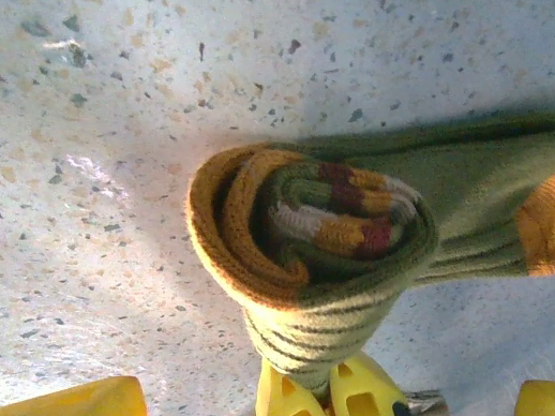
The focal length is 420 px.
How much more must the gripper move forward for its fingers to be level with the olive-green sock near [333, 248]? About 0.020 meters, forward only.
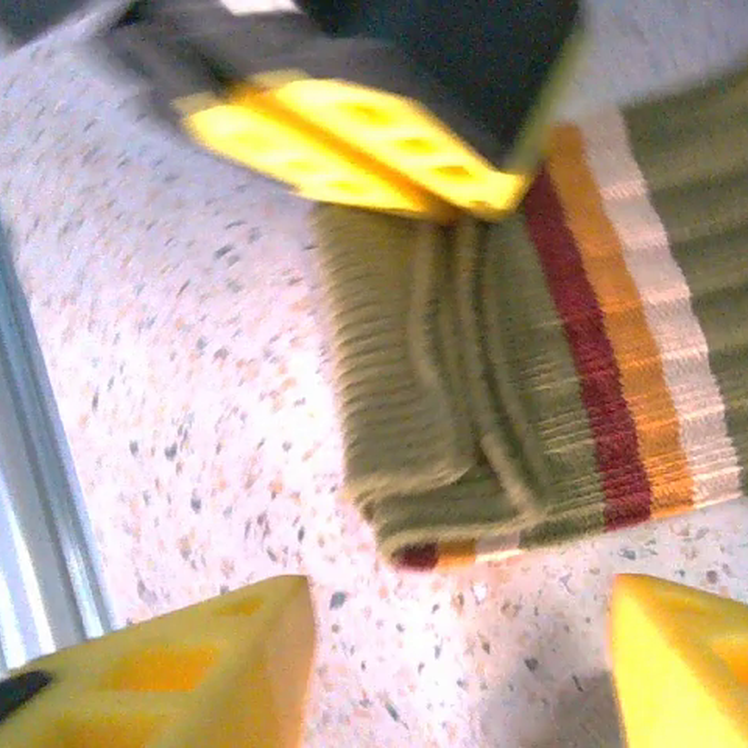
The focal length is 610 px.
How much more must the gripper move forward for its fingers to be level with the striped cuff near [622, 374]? About 0.050 meters, forward only.
